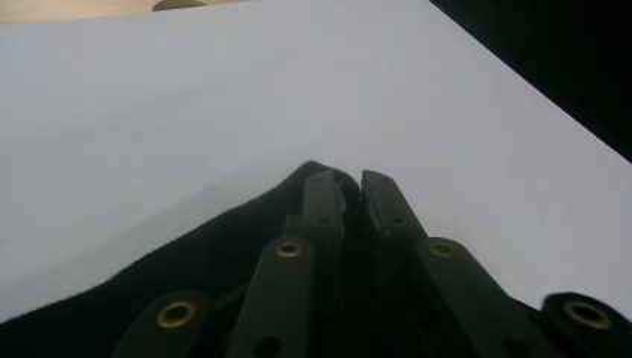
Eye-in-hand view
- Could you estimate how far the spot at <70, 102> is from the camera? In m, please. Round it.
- 0.15 m
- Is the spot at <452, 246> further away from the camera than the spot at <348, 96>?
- no
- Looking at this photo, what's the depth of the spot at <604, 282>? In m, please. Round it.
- 0.19 m
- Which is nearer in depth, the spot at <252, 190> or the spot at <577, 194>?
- the spot at <252, 190>
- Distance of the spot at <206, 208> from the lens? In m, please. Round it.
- 0.14 m
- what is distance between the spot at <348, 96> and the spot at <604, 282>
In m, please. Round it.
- 0.19 m
